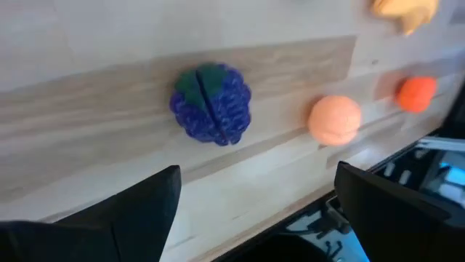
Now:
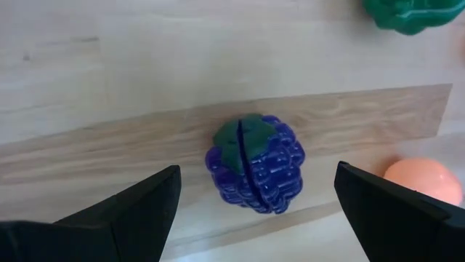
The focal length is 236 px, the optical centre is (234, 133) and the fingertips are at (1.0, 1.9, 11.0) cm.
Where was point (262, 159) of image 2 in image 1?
[220, 97]
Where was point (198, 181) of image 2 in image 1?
[165, 126]
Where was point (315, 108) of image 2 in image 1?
[257, 57]
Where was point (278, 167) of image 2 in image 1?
[232, 103]
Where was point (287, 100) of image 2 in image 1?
[233, 51]
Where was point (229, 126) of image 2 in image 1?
[187, 74]
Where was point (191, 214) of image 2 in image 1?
[162, 155]
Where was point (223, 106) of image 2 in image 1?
[178, 58]
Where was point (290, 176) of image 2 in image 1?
[241, 110]
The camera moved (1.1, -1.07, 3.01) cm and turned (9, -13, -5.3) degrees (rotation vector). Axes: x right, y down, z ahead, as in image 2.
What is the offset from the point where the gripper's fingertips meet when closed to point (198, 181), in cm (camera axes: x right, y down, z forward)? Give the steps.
Same point in image 1: (165, 126)
Lens distortion: small
Corrected for the turn = (165, 126) rotated by (-9, 13, 5.3) degrees = (219, 159)
Disparity in y = 159 − 181 = -22 px
Pixels from centre = 159 − 133 = 26 px
Depth = (focal length × move down − pixels from centre × move ahead) ÷ disparity = (236 × (-1.07) − 26 × 3.01) ÷ (-22) = (-252.52 − 78.26) ÷ (-22) = -330.78 ÷ (-22) = 15.0 cm
Right of the camera = (x − centre x) × depth ÷ focal length = (198 − 234) × 15.0 ÷ 236 = -2.3 cm
Down from the camera = (y − centre y) × depth ÷ focal length = (181 − 133) × 15.0 ÷ 236 = 3.1 cm
Offset = (right, down, depth) − fingertips = (-2.3, 3.1, 15.0) − (1.0, 1.9, 11.0) = (-3.3, 1.2, 4.0) cm
If I closed now, would that point be between the fingertips? no
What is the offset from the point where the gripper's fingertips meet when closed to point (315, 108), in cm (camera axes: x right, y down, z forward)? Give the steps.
Same point in image 1: (257, 57)
Lens distortion: small
Corrected for the turn = (257, 57) rotated by (-9, 13, 5.3) degrees = (317, 98)
Disparity in y = 98 − 108 = -10 px
Pixels from centre = 98 − 133 = -35 px
Depth = (focal length × move down − pixels from centre × move ahead) ÷ disparity = (236 × (-1.07) − (-35) × 3.01) ÷ (-10) = (-252.52 − (-105.35)) ÷ (-10) = -147.17 ÷ (-10) = 14.7 cm
Right of the camera = (x − centre x) × depth ÷ focal length = (315 − 234) × 14.7 ÷ 236 = 5.0 cm
Down from the camera = (y − centre y) × depth ÷ focal length = (108 − 133) × 14.7 ÷ 236 = -1.6 cm
Offset = (right, down, depth) − fingertips = (5.0, -1.6, 14.7) − (1.0, 1.9, 11.0) = (4.0, -3.5, 3.7) cm
If I closed now, would that point be between the fingertips? no
